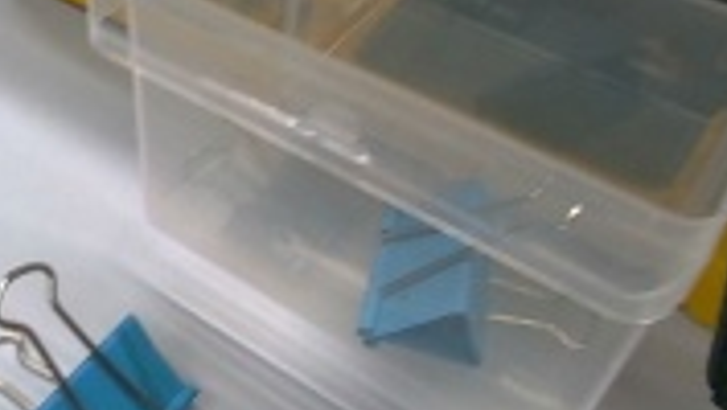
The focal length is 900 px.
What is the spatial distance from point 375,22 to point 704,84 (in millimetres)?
79

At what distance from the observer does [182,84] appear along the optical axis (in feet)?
0.53

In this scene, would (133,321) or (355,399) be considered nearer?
(133,321)

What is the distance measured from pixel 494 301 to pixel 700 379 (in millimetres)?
92

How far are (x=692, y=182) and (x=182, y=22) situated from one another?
13.1 centimetres

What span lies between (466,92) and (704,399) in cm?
9.7

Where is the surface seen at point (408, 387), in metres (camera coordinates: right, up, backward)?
(0.010, -0.046, -0.233)

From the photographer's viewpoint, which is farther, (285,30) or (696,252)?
(285,30)

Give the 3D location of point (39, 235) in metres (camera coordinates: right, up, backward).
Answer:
(-0.094, -0.009, -0.248)

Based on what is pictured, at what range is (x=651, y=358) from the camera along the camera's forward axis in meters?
0.25

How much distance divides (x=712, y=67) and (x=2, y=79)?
0.711 feet

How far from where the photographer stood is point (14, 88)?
0.948ft

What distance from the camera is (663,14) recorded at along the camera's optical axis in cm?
19.6

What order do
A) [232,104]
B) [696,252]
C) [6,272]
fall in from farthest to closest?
[6,272] > [232,104] > [696,252]

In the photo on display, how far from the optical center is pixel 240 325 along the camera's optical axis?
237mm

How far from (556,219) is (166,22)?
7.7cm

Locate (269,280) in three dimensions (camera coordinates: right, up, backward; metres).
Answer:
(-0.025, -0.019, -0.230)

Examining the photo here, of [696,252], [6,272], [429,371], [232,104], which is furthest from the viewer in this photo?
[6,272]

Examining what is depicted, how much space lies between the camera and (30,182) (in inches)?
10.28

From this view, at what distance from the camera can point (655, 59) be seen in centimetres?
20.6

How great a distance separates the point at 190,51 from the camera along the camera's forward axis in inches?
6.34

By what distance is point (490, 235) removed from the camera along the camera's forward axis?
14.6 cm

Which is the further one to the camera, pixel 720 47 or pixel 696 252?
pixel 720 47
